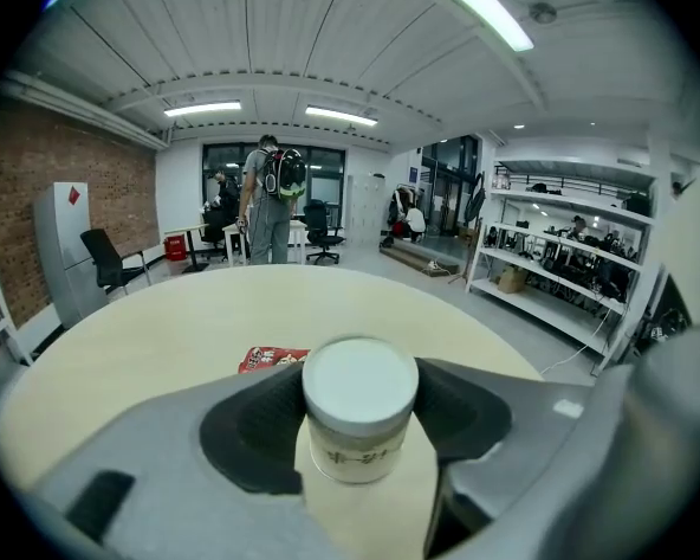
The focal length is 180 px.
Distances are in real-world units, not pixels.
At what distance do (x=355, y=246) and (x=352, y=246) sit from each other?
0.063m

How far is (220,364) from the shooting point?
0.698 ft

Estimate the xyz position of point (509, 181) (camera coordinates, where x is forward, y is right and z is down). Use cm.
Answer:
(161.7, 202.4, -124.3)

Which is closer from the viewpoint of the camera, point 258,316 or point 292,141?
point 258,316

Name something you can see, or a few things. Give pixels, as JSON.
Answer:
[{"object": "white lid", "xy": [358, 407]}, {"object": "red wrapper", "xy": [274, 360]}]

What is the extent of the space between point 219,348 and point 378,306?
324 mm

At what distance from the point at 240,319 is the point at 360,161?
16.607 ft

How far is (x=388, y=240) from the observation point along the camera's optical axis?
15.672ft

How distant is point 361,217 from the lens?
14.106 feet

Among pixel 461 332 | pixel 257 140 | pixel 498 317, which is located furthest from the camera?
pixel 257 140

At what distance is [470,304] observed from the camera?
195.9cm

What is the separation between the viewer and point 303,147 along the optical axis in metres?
3.824

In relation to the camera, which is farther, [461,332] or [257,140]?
[257,140]

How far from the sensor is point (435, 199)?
532.2cm

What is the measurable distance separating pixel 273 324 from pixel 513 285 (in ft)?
8.845

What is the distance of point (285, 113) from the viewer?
2626 millimetres

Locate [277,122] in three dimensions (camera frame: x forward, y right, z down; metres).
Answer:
(2.988, -1.633, -3.439)

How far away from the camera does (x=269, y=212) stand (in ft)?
4.892
